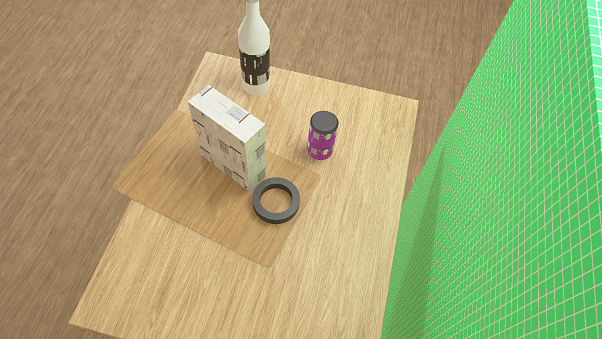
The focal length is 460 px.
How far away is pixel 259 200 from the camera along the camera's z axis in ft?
3.459

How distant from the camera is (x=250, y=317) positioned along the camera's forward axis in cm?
94.6

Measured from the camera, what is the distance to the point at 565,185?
550mm

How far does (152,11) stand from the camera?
2.606m

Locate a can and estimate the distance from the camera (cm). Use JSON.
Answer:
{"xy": [322, 134], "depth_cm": 105.1}

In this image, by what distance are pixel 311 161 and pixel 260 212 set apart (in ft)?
0.648

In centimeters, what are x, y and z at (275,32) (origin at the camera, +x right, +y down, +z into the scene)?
(-14.4, -76.4, 257.0)

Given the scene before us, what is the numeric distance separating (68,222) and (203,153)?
1.135 meters

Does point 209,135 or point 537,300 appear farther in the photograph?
point 209,135

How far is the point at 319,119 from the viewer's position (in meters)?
1.061

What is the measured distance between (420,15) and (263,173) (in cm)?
200.9

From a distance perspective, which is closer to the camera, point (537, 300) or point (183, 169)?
point (537, 300)

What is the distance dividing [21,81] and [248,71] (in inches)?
67.33

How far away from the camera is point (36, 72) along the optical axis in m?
2.334

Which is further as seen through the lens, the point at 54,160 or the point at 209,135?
the point at 54,160

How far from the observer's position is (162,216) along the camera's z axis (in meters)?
1.050

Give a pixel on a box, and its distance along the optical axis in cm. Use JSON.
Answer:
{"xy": [229, 137], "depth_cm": 94.4}

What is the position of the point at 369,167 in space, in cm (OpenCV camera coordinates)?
(17.0, -0.6, 114.6)

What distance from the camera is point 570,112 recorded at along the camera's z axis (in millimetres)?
584
